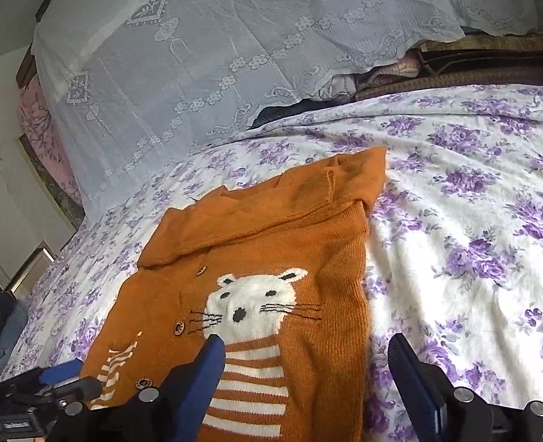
**Question:** Give the depth of the bed sheet at 512,229 relative to the camera. Give it in cm.
**Answer:** Roughly 14 centimeters

**Question:** What's the straight distance from the spot at pixel 458,329 over to the orange sweater at 306,247? Give it in cm.
**Answer:** Roughly 13 centimeters

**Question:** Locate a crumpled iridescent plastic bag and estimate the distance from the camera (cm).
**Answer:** Not visible

